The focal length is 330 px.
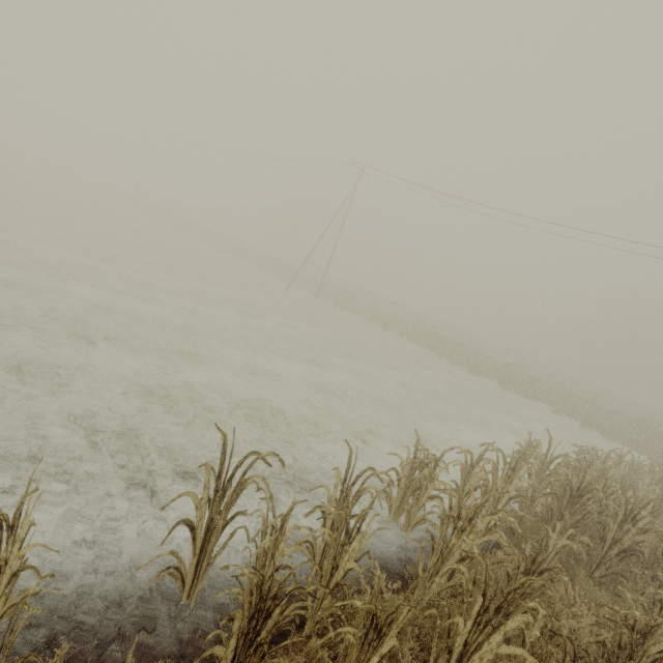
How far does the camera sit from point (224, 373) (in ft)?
32.0

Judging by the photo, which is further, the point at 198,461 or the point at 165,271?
the point at 165,271

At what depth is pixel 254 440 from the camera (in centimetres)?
708

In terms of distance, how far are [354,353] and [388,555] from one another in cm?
1408

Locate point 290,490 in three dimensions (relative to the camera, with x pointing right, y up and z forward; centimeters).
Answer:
(-73, -282, 589)

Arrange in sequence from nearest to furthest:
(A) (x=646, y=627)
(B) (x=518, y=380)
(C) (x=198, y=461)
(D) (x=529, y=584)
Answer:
(A) (x=646, y=627) < (D) (x=529, y=584) < (C) (x=198, y=461) < (B) (x=518, y=380)

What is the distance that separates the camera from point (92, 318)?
977 cm

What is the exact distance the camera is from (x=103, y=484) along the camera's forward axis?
15.2ft

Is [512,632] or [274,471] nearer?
[512,632]

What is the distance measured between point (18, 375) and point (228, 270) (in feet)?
83.4

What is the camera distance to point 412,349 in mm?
27891

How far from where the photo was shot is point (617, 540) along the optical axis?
5.77m

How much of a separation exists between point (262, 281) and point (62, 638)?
30.6m

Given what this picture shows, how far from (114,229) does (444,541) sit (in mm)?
34214

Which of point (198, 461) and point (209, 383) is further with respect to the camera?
point (209, 383)

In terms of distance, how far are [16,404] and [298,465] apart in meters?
4.96

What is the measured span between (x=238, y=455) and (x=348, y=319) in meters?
24.5

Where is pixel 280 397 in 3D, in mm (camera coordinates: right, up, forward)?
(-1505, -1930, 9727)

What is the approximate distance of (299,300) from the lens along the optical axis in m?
29.6

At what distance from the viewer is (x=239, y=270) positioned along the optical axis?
33.3 metres

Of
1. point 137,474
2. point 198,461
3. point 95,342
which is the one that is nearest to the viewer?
point 137,474
